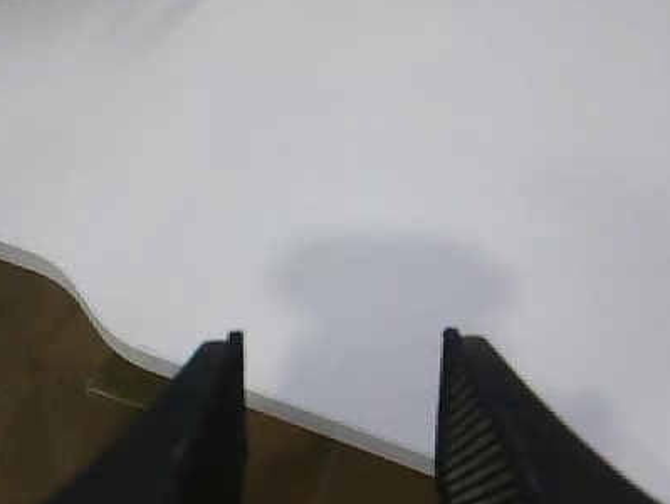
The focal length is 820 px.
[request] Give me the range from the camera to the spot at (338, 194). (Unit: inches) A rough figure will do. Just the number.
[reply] 16
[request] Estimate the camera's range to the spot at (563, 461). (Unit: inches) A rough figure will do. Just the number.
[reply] 3
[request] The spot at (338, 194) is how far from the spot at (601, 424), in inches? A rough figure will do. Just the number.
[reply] 6
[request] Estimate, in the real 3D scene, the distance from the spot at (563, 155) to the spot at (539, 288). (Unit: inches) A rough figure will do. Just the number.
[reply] 3
